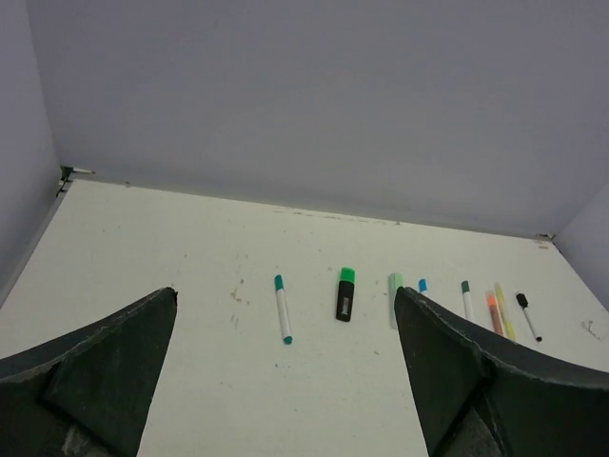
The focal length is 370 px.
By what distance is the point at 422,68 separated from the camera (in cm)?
63.2

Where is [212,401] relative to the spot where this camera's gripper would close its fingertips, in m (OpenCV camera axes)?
(-0.113, 0.187, 0.311)

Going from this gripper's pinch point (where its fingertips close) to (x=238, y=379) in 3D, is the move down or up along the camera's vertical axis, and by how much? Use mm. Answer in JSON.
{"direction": "down", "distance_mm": 170}

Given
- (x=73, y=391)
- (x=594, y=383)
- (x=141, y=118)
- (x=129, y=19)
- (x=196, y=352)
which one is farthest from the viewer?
(x=141, y=118)

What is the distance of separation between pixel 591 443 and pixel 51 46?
0.730m

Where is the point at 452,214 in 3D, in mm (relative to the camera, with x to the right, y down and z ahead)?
(340, -40, 885)

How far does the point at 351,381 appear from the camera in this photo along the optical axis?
52.8cm

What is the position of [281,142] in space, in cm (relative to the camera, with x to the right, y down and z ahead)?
(-5.5, -16.9, 70.3)

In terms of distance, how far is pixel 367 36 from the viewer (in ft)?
1.930

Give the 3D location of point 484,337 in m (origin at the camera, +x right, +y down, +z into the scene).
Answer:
(0.044, 0.027, 0.093)

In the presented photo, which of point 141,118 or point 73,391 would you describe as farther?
point 141,118

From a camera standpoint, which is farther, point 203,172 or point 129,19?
point 203,172

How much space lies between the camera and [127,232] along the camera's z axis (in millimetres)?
613

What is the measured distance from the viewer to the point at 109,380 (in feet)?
0.315

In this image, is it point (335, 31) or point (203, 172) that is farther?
point (203, 172)

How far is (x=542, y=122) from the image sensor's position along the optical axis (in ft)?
2.411

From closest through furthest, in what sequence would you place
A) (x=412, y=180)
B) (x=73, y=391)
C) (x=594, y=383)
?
(x=594, y=383) < (x=73, y=391) < (x=412, y=180)

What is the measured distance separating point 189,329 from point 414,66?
555 mm

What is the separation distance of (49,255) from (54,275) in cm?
4.1

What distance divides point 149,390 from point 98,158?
0.691 metres

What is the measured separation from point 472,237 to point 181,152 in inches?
26.18

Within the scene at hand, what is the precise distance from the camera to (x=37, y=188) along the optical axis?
2.041 ft

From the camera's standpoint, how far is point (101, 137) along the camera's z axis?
2.172 ft

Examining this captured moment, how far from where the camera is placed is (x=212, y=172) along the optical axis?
28.89 inches

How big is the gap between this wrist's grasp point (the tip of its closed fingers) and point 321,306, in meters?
0.472

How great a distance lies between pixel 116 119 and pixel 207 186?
20.1 cm

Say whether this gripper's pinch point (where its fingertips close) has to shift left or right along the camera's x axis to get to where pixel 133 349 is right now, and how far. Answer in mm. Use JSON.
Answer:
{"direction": "left", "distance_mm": 44}
